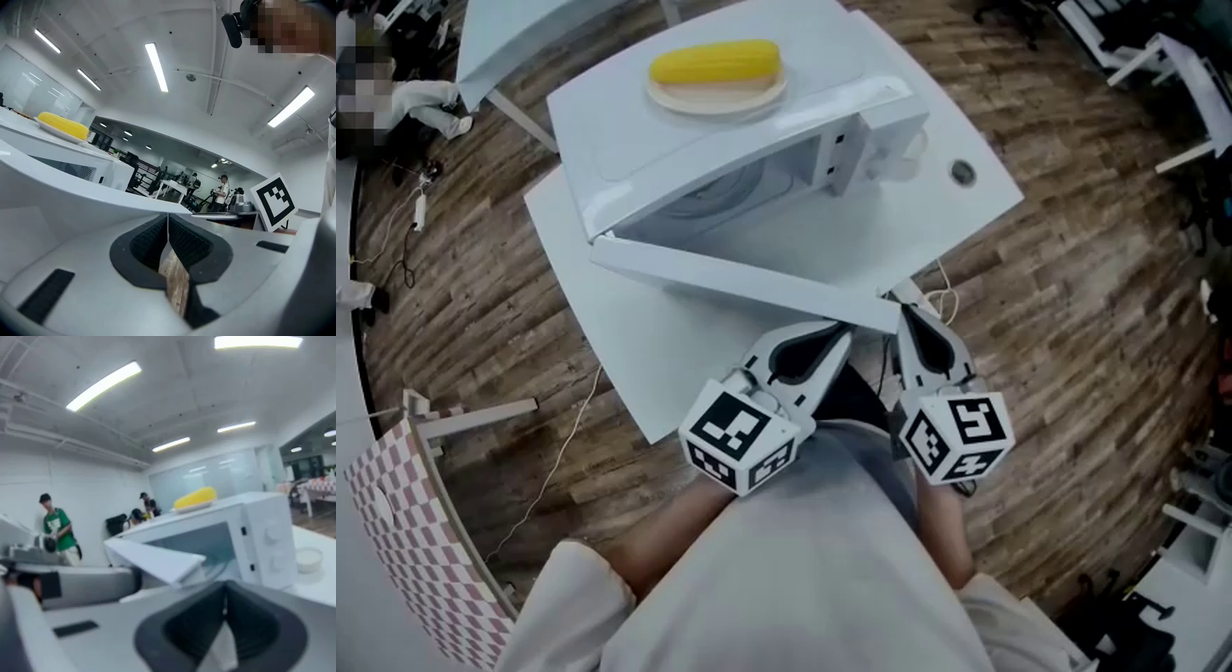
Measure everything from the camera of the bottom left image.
| dist point (183,445) to point (265,437) (feet) | 10.2 |
| the microwave at (244,524) z distance from camera (feet) | 0.9 |
| point (219,443)-point (92,492) closer to camera | point (92,492) |
| Distance (point (321,400), the microwave at (244,524)) (feet) | 12.6 |
| z offset point (265,437) from point (321,400) (feet) | 8.9 |
| further back: point (333,513) or point (183,445) | point (183,445) |
| measured distance point (333,513) to point (226,466) (feet) | 12.4 |
